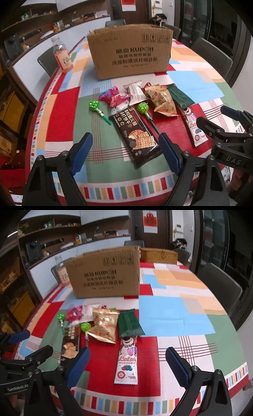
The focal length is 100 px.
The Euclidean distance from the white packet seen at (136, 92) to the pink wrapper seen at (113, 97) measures 5.4 cm.
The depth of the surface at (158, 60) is 25.9 cm.
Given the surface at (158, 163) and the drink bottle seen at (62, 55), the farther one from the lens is the drink bottle seen at (62, 55).
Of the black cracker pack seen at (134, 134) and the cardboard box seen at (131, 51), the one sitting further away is the cardboard box.
